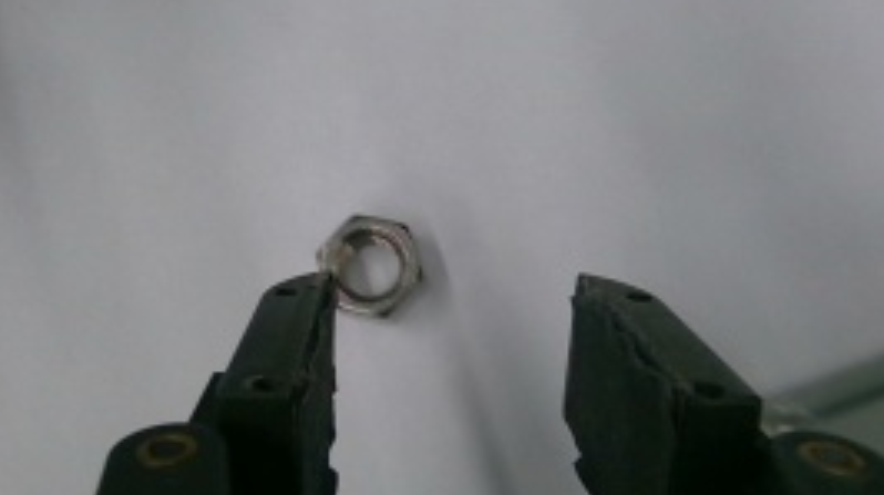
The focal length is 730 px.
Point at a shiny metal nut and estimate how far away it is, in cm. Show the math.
Pixel: (363, 230)
Opposite edges: (320, 265), (420, 265)
Size in pixels = 420 - 320 = 100 px
Physical size ~ 2.2 cm
Distance = focal length * physical size / size in pixels = 730 * 2.2 / 100 = 16.1 cm
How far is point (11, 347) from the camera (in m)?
0.171
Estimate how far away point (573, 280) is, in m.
0.157
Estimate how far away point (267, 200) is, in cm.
16.8
